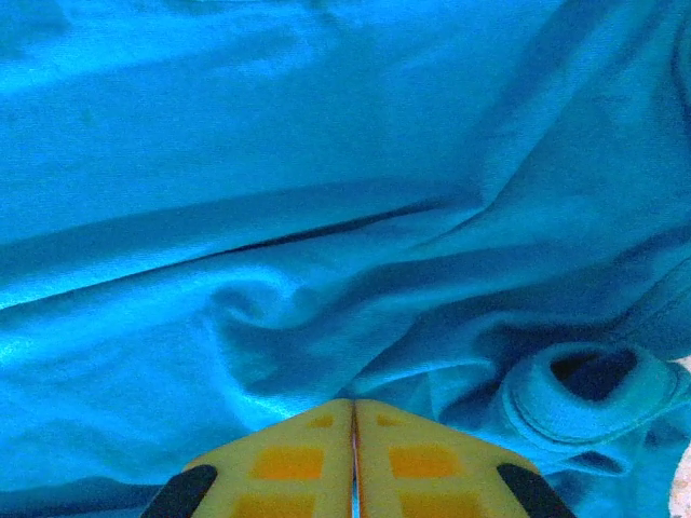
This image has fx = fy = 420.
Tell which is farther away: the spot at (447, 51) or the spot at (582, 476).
spot at (582, 476)
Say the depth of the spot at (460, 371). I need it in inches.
5.8
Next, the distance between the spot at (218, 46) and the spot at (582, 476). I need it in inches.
8.0
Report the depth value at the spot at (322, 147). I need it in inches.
5.8
